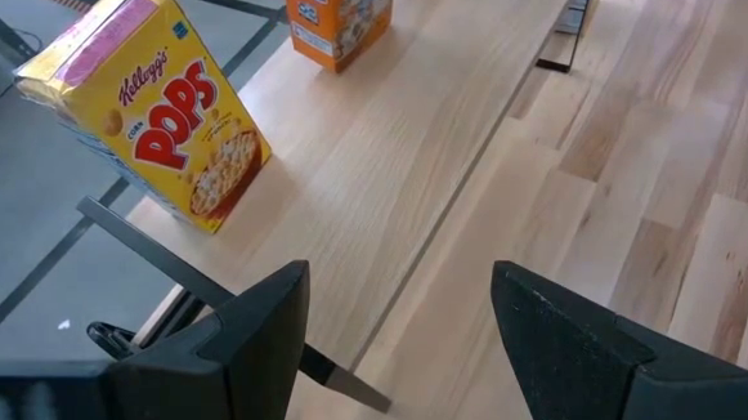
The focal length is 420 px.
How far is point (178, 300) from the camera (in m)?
0.398
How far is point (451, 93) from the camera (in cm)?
28.9
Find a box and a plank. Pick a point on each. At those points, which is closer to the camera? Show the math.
Box: pixel (126, 76), depth ≈ 19.0 cm
Plank: pixel (710, 316), depth ≈ 32.0 cm
Depths: 19.0 < 32.0
Answer: box
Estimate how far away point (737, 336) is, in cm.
31.0
